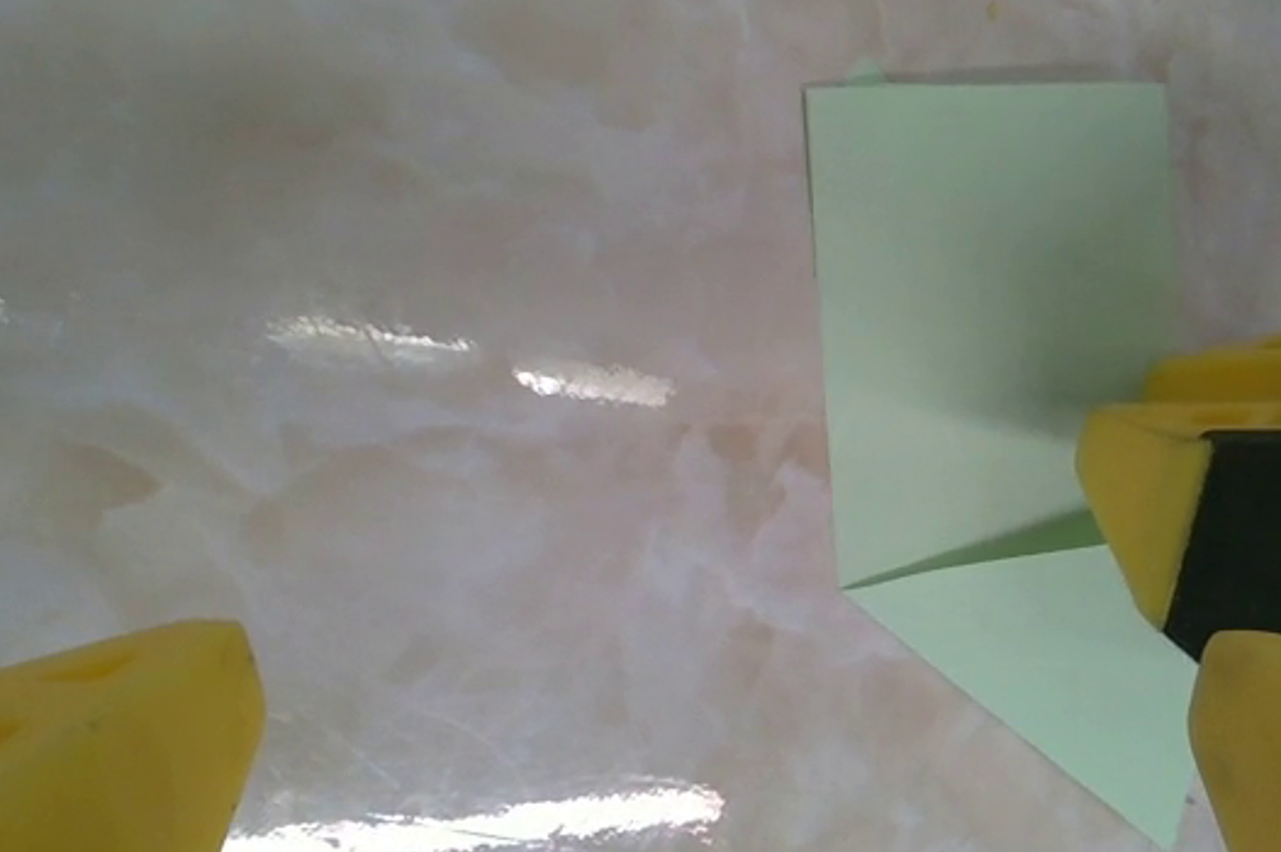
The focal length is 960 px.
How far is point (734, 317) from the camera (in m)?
0.172
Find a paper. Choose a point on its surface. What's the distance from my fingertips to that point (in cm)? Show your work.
Where the fingertips would meet: pixel (728, 674), depth ~ 9.4 cm
Paper: pixel (992, 220), depth ~ 20.3 cm
Forward = object depth - fingertip depth = 20.3 - 9.4 = 10.9 cm
Right of the fingertips ~ 5.7 cm
Down from the fingertips ~ -5.6 cm
Total distance = sqrt(forward**2 + right**2 + down**2) = sqrt(10.9**2 + 5.7**2 + (-5.6)**2) = 13.5 cm
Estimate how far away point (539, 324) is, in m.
0.154
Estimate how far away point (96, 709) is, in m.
0.073
